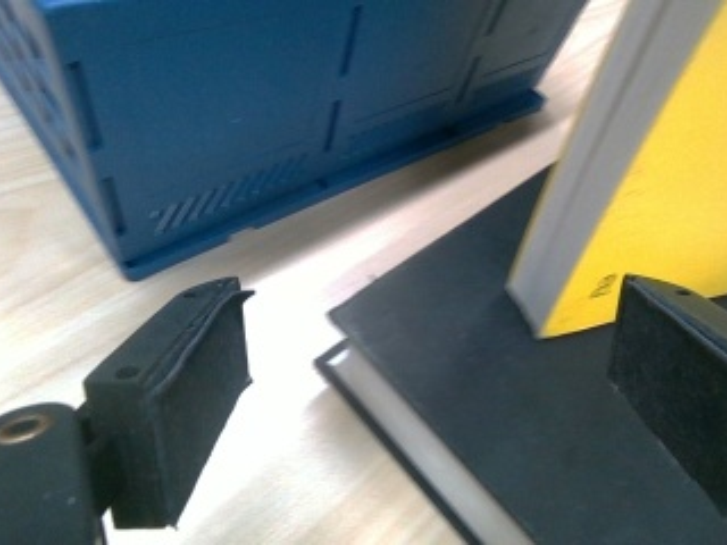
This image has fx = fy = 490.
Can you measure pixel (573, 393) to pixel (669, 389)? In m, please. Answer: 0.070 metres
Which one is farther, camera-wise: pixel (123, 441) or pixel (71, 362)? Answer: pixel (71, 362)
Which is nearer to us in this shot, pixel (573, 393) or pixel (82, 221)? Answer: pixel (573, 393)
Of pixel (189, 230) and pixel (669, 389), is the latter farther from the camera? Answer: no
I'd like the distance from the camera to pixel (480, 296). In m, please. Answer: 0.157 metres
